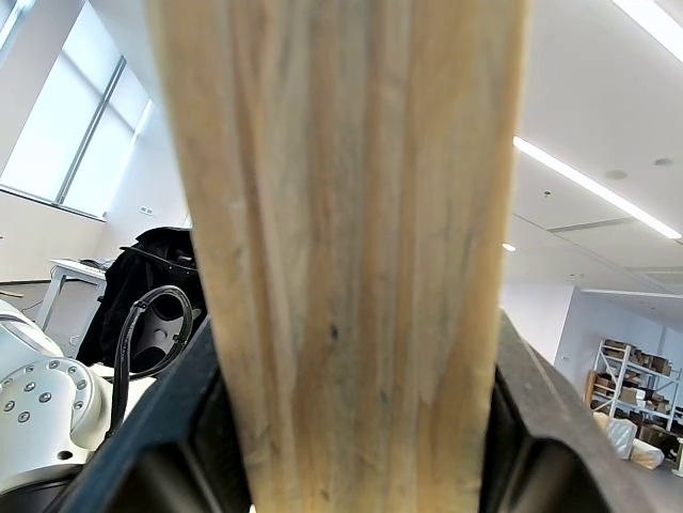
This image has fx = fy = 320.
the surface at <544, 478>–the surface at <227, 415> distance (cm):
5.5
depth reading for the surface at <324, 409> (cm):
6.2
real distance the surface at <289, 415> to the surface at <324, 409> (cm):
0.7
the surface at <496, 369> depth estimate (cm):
6.1
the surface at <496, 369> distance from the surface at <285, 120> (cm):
5.7
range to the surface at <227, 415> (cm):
6.0
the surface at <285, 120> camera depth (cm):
5.0
